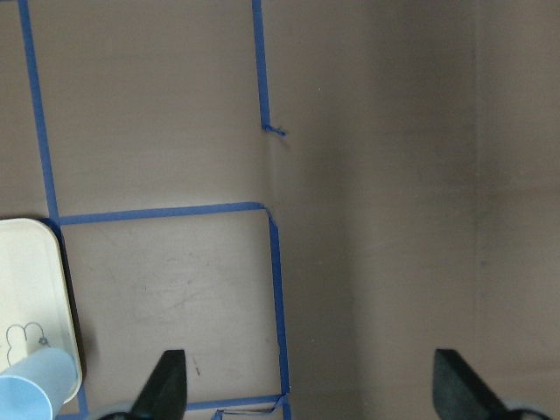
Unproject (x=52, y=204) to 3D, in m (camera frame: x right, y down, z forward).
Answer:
(-0.251, -0.008, 0.444)

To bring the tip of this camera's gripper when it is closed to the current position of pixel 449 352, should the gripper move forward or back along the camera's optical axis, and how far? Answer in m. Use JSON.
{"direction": "back", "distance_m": 0.021}

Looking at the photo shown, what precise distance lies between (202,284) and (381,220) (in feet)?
0.714

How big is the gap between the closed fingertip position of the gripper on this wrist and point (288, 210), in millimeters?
304

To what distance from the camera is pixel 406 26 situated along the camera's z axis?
1.440 ft

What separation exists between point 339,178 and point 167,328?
26.2cm

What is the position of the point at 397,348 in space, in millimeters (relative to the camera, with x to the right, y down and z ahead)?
(139, 165, 490)

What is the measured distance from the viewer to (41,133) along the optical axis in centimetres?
43.3

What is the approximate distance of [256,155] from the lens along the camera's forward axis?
0.448 m

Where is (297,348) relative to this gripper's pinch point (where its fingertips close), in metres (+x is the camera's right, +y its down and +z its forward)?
(0.006, 0.105, 0.322)

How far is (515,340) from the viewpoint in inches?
19.60

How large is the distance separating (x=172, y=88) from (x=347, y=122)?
7.59 inches

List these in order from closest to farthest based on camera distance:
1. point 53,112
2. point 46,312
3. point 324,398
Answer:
point 53,112 → point 46,312 → point 324,398

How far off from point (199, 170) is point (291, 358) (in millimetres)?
246

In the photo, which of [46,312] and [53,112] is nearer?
[53,112]

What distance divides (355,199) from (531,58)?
0.252 metres

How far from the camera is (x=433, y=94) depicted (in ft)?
1.478

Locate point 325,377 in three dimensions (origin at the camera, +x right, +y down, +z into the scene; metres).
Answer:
(0.053, 0.200, 0.490)

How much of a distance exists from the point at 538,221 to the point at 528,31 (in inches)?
8.53

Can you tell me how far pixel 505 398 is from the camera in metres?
0.508

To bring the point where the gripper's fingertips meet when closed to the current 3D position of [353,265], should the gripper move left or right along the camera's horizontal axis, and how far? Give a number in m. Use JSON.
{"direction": "right", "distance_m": 0.070}

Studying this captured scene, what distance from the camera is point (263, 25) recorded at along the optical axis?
431mm

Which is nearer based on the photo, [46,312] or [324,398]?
[46,312]

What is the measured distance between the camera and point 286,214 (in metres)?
0.459

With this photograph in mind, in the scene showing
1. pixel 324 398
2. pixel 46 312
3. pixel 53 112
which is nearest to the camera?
pixel 53 112

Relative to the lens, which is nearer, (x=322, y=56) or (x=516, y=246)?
(x=322, y=56)

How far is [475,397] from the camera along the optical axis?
114 millimetres
